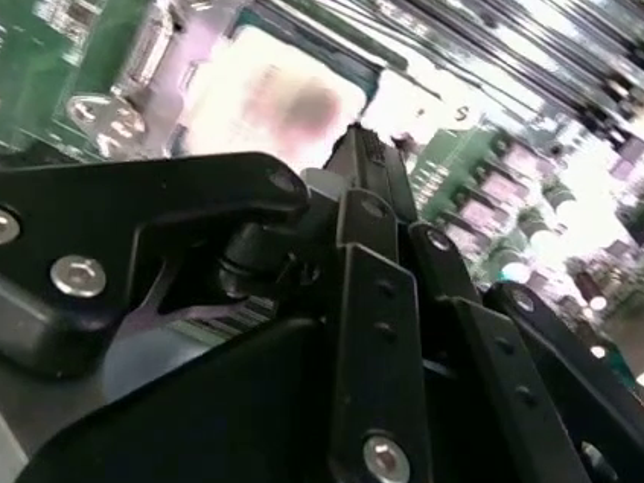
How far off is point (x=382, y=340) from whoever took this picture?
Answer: roughly 8.4 cm
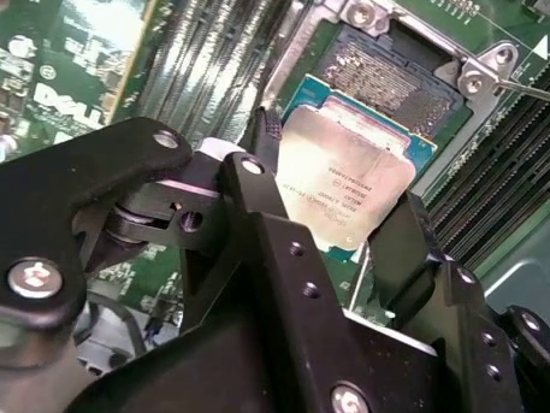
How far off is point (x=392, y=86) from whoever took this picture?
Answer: roughly 16.7 cm
